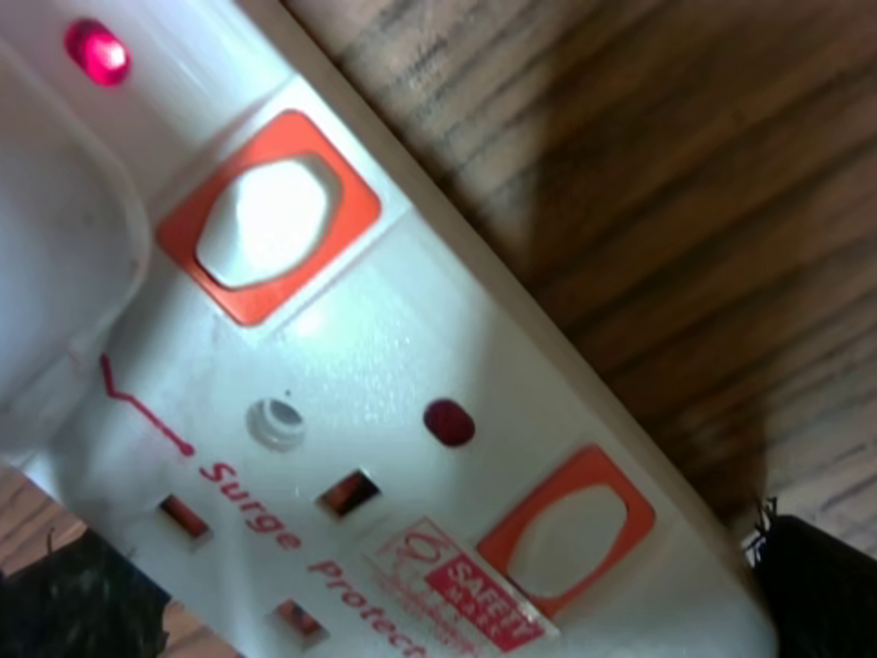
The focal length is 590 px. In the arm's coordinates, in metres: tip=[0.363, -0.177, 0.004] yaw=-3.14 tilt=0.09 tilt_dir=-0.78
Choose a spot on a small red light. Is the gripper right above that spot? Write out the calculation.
Small red light: pixel (97, 52)
Spot straight below the gripper: (470, 544)
Offset right in the image ≈ -0.038 m
Offset up in the image ≈ 0.071 m
Image right, in the arm's axes = (cos(yaw), sin(yaw)) = (cos(-3.14), sin(-3.14)) = (-1.000, -0.002)
Image up, in the arm's axes = (-sin(yaw), cos(yaw)) = (0.002, -1.000)
Move = offset right · image right + offset up · image up = -0.038 · (-1.000, -0.002) + 0.071 · (0.002, -1.000) = (0.038, -0.071) m
Goal = tip + move = (0.363, -0.177) + (0.038, -0.071) = (0.401, -0.248) m
Length of the move = √(0.038² + (-0.071)²) = 0.081 m
Lined up (within 0.02 m)? 0.081 ≥ 0.02, so no
